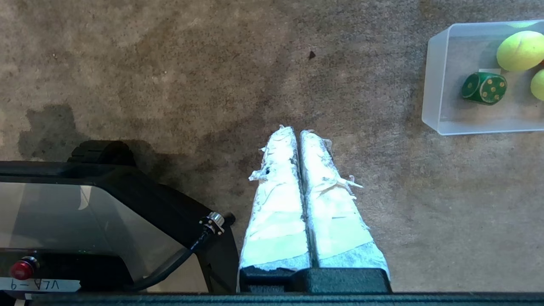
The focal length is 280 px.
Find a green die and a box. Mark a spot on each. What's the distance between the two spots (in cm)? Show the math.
Green die: pixel (484, 86), depth ≈ 48.7 cm
Box: pixel (461, 49), depth ≈ 51.9 cm
Difference in the image plane ≈ 8.1 cm
Depth difference = 51.9 - 48.7 = 3.2 cm
Total distance = √(difference in the image plane² + depth difference²) = √(8.1² + 3.2²) = 8.7 cm
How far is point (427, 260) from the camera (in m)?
0.648
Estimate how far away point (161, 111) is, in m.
0.561
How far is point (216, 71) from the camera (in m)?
0.539
